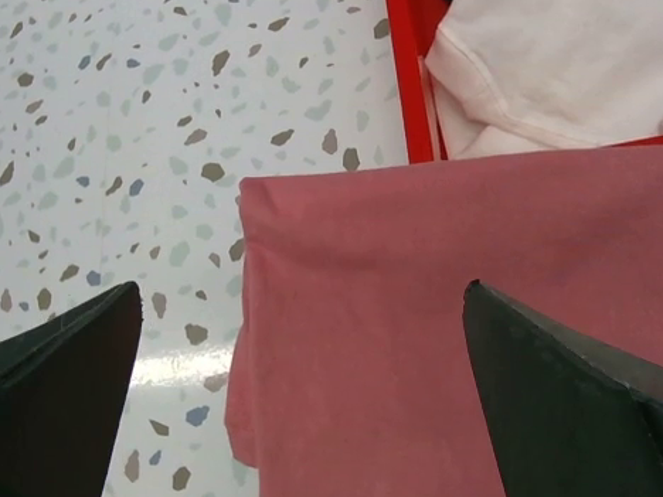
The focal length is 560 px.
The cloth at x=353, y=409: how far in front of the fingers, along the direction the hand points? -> Approximately 2.8 cm
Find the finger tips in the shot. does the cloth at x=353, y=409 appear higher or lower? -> Lower
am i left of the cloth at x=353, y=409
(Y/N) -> Y
